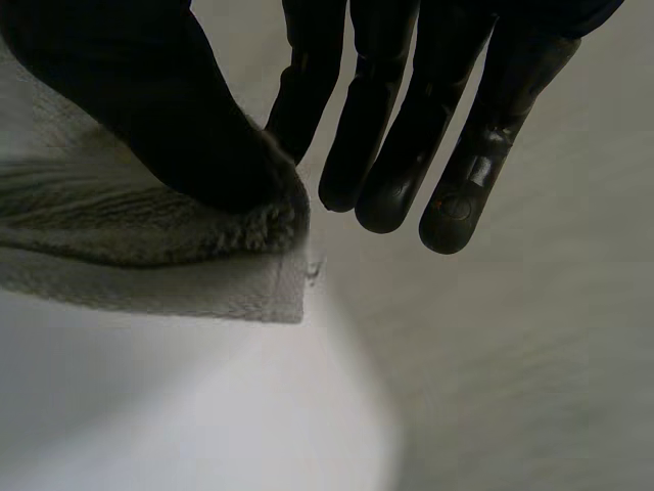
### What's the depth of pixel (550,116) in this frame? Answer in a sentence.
I'd say 0.51 meters.

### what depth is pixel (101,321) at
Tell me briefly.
Maybe 0.31 meters.

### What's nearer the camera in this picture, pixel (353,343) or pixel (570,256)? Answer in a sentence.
Pretty sure it's pixel (570,256).

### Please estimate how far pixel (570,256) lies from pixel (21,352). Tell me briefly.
About 0.58 meters.

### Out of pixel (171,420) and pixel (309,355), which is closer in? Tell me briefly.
Pixel (171,420).

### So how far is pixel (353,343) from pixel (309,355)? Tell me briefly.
About 0.09 meters apart.

